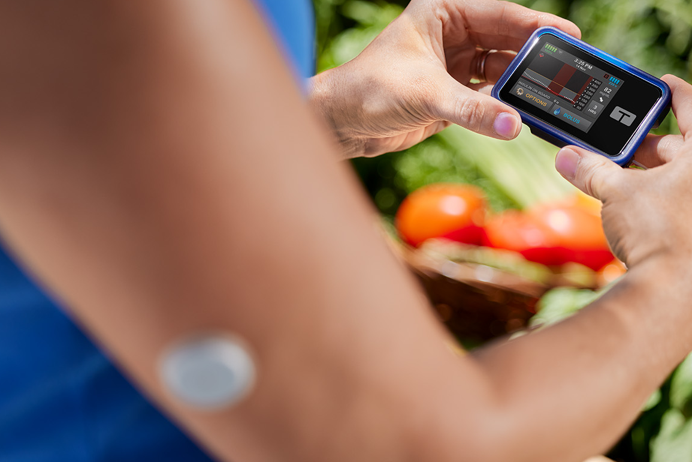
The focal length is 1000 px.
Okay, and how long is the blue pump case near 571,138?
That's around 73 mm.
distance from camera to the insulin pump near 583,95?
Roughly 459 mm from the viewpoint.
Which sits closer to the camera, the red tomato near 442,214 or the blue pump case near 571,138, in this frame?
The blue pump case, I think.
The insulin pump near 583,95 — how long is it?
Somewhere around 74 mm.
